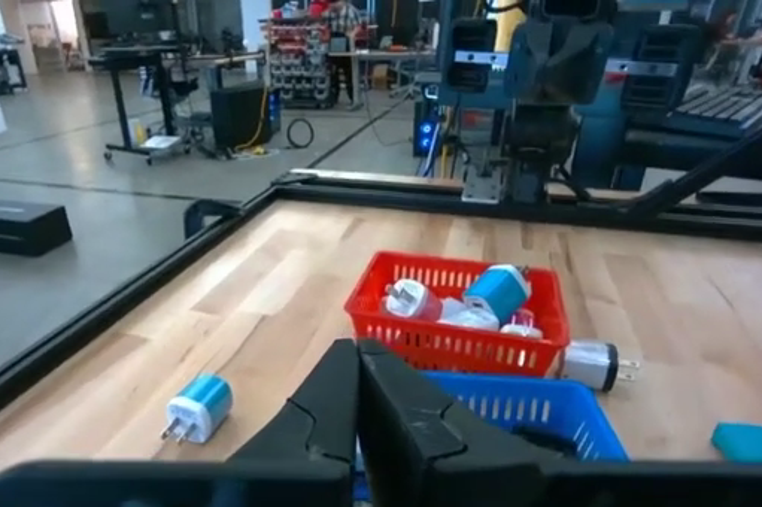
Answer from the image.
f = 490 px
- For a robot that picked up the blue-and-white plug adapter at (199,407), which way would it carry it to reach the blue basket at (553,404), left or right in the frame?
- right
- In terms of width, is the blue-and-white plug adapter smaller than 3 centimetres?
- no
